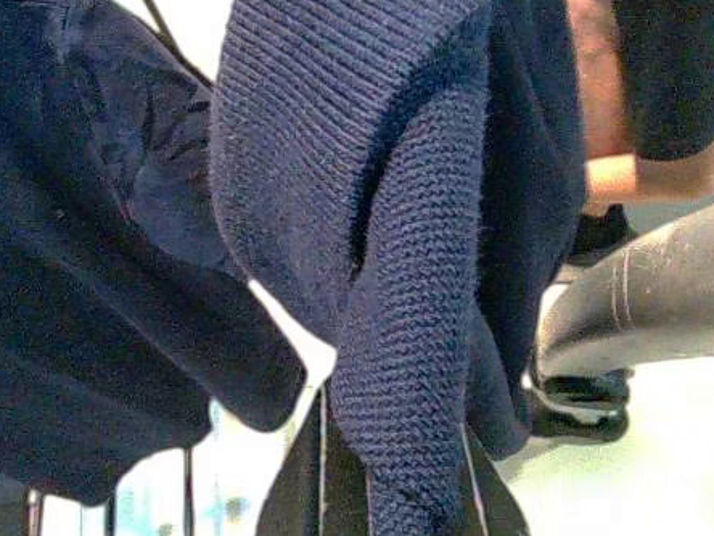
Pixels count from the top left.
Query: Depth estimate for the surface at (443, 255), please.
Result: about 6.8 centimeters
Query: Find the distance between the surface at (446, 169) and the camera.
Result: about 7.0 centimeters
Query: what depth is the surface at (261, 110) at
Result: about 8.2 centimeters
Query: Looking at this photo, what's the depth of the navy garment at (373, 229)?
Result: about 7.3 centimeters
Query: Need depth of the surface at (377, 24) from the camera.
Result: about 7.0 centimeters
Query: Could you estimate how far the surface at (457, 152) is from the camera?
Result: about 7.0 centimeters
